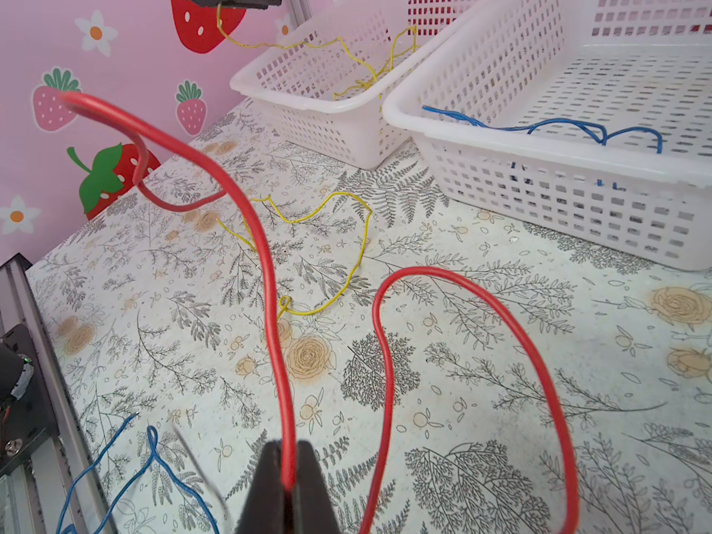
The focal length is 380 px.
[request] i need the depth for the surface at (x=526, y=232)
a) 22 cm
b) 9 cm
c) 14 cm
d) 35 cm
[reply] d
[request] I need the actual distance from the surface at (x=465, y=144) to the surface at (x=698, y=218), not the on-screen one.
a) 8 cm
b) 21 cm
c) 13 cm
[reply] c
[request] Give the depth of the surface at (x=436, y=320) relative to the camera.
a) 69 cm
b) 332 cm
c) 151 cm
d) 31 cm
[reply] d
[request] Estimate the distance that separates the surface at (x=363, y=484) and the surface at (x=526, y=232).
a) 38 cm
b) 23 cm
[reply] b
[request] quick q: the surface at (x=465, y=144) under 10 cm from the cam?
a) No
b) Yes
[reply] a
